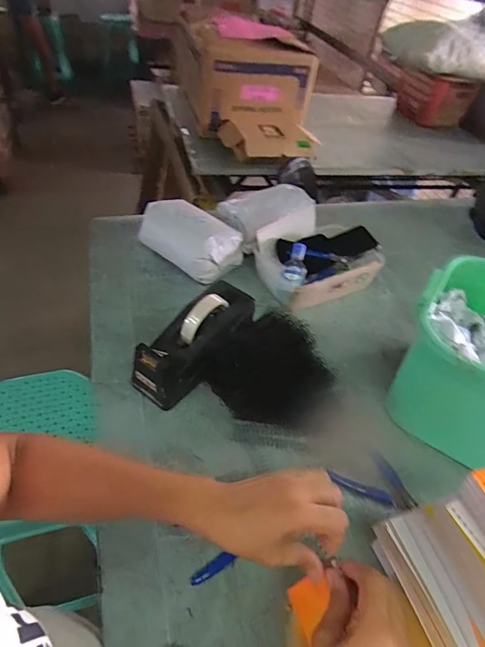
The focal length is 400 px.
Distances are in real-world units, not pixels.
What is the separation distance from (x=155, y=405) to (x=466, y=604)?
416mm

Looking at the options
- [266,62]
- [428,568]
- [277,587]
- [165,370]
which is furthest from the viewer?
[266,62]

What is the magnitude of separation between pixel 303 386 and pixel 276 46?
4.970ft

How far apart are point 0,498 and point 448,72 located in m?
2.398

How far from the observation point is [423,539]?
1.240ft

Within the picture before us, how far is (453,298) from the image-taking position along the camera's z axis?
0.594 meters

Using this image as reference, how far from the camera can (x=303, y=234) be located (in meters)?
0.824

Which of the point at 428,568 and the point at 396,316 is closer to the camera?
the point at 428,568

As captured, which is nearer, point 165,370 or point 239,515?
point 239,515

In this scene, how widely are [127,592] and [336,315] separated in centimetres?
54.1

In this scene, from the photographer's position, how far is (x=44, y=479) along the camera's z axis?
1.117ft

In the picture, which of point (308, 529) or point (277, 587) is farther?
point (277, 587)

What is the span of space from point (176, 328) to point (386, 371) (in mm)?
366

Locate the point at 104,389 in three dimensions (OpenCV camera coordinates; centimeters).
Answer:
(-21.0, 10.0, 60.5)

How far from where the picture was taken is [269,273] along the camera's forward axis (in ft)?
2.517

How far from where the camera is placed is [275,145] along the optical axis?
152.8 cm

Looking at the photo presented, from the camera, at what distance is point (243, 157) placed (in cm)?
151.3

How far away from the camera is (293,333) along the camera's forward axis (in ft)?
2.123

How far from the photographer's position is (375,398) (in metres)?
0.627

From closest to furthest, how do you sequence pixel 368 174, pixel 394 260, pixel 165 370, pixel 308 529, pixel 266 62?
pixel 308 529 < pixel 165 370 < pixel 394 260 < pixel 266 62 < pixel 368 174

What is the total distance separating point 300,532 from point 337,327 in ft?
1.523

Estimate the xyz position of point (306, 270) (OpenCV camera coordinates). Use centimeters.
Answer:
(12.2, -10.0, 75.5)

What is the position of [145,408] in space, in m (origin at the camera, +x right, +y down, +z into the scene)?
(-0.142, 0.124, 0.581)
